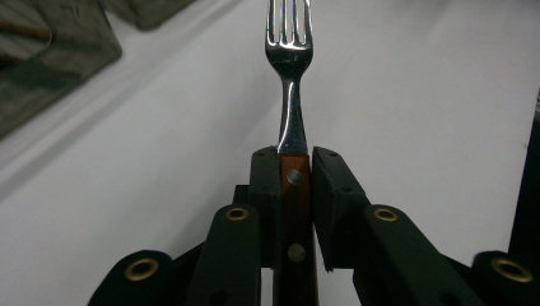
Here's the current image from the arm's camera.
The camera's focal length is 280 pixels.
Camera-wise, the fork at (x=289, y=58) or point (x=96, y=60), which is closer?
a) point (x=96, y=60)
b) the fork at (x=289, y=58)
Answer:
b
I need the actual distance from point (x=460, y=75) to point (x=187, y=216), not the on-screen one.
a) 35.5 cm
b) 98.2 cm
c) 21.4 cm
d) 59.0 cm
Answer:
c
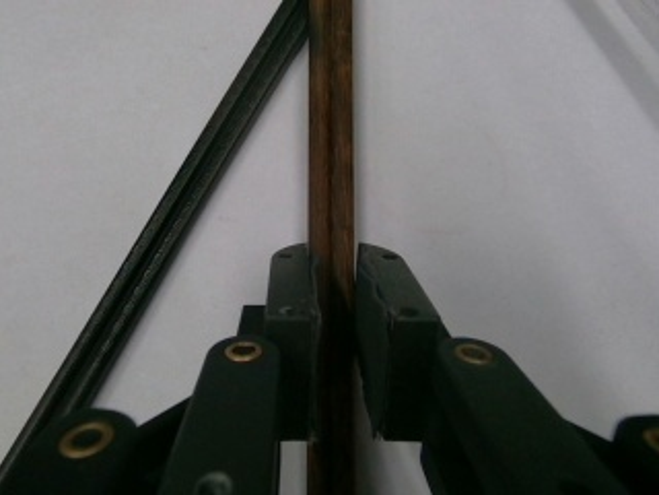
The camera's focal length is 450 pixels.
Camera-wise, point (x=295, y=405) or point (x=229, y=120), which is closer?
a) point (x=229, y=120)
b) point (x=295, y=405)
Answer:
b
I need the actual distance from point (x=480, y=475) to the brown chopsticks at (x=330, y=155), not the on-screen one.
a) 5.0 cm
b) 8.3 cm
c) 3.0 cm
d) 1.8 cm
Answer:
b
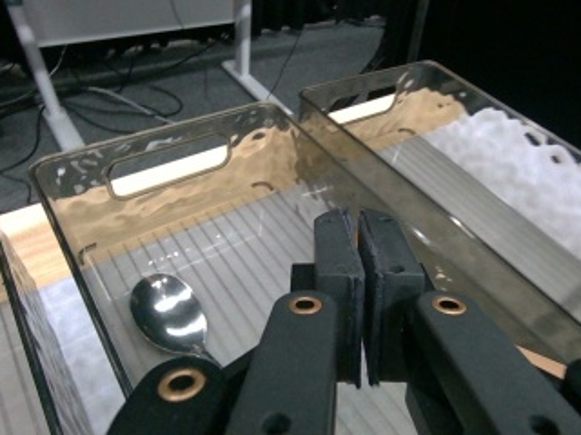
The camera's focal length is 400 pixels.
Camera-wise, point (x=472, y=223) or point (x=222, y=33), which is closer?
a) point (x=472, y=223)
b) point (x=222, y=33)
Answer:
a
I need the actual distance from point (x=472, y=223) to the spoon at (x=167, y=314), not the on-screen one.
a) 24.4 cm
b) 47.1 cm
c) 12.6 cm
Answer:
a
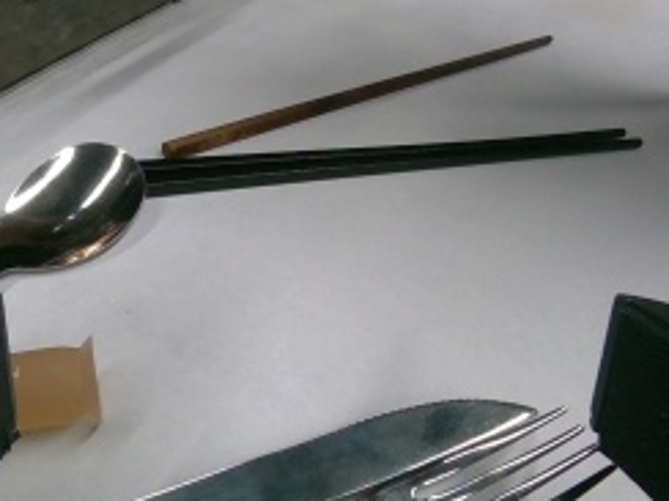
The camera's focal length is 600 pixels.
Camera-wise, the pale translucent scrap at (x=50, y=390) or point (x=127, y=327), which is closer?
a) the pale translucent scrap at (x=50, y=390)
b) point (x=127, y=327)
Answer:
a
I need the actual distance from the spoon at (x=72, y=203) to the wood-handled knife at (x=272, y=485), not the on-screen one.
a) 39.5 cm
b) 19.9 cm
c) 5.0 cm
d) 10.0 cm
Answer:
d
